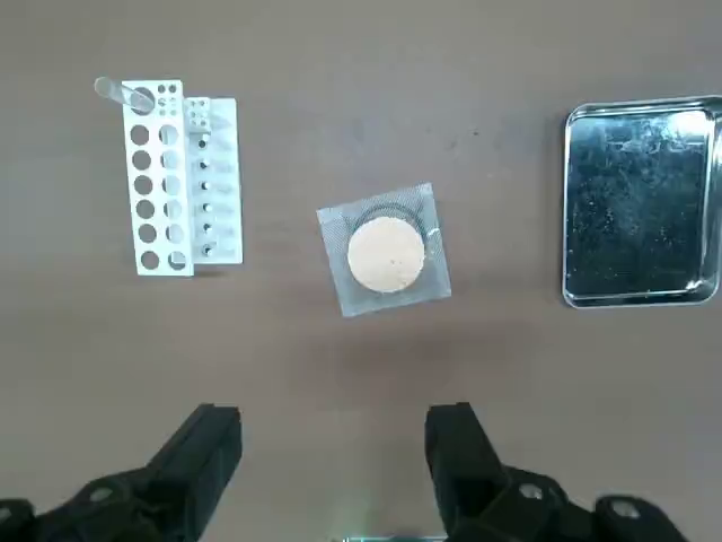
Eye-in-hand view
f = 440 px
What is the distance between the camera and point 265,461? Measure in centimetres.
66.9 centimeters
Could you estimate how far point 533,61 is from the camera? Measure in centimetres.
54.9 centimeters
What depth does the camera see point 654,403 at? Measure in centimetres.
62.4 centimeters
Find the distance between point 334,473 and the camera. Measure in centimetres.
66.7 centimeters
Could you work out the distance between point 175,269 and point 533,61? Measure in centimetres.
51.5 centimeters
